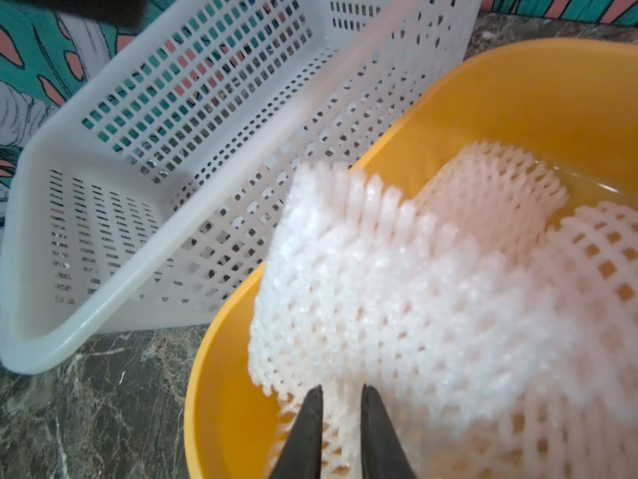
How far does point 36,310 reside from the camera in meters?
0.14

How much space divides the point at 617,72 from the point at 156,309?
24.7cm

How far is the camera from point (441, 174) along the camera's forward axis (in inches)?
6.28

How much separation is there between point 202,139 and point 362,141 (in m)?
0.22

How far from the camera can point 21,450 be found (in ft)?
0.81

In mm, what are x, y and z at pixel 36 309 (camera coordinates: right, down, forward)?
(-132, 31, 136)

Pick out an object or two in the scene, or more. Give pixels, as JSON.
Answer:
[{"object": "white foam net", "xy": [374, 283]}]

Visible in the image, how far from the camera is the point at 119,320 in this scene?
0.14 meters

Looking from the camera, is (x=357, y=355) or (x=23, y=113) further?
(x=23, y=113)

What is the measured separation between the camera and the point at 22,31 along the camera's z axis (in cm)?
34.1

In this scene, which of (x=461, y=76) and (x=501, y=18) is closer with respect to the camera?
(x=461, y=76)

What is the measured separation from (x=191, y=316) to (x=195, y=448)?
0.266 ft

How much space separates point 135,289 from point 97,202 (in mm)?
170

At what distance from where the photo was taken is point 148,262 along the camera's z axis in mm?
125

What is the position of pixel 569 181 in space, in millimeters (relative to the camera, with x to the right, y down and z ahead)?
(143, -31, 142)

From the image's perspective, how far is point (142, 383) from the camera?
225 millimetres

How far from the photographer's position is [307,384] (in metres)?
0.11

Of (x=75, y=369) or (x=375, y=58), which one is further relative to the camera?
(x=75, y=369)
